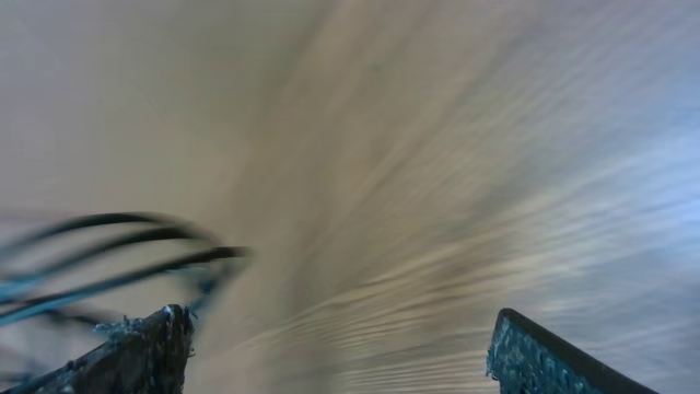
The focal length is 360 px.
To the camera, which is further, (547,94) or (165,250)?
(165,250)

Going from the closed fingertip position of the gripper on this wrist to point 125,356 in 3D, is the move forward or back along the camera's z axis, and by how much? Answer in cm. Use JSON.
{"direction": "back", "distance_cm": 2.9}

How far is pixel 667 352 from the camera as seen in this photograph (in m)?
0.184

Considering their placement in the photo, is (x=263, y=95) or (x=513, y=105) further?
(x=263, y=95)

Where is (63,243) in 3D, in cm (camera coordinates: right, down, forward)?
(-71.9, 12.3, 89.5)

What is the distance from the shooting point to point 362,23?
1.403 ft

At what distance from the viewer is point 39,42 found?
466 millimetres

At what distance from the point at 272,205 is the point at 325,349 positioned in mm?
253

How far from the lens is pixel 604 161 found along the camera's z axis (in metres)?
0.214

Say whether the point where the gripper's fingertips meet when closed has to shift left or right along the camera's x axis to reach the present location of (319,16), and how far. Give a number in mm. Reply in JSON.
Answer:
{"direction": "left", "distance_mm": 39}

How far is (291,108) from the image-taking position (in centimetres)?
56.4

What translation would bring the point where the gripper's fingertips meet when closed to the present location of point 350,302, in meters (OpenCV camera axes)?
(0.004, 0.087, 0.308)

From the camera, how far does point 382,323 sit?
358 mm

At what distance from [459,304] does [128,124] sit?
628 mm

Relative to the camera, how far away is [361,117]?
1.357 feet

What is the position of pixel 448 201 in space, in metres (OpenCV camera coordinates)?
(0.087, 0.006, 0.304)

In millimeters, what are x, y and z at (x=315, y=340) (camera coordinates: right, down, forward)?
(-40, 186, 454)

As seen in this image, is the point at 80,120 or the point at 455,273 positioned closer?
the point at 455,273

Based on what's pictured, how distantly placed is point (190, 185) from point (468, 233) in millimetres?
738

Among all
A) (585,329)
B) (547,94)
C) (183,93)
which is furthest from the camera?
(183,93)

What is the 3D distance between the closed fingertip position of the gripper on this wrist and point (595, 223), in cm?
19.4

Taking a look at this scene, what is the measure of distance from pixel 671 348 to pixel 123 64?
661 millimetres

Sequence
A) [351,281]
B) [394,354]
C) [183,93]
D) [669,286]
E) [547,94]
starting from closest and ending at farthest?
[669,286] → [547,94] → [394,354] → [351,281] → [183,93]

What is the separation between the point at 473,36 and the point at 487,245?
174mm

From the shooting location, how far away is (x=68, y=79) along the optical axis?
525 millimetres

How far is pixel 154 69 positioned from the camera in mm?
539

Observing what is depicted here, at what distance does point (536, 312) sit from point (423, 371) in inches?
4.76
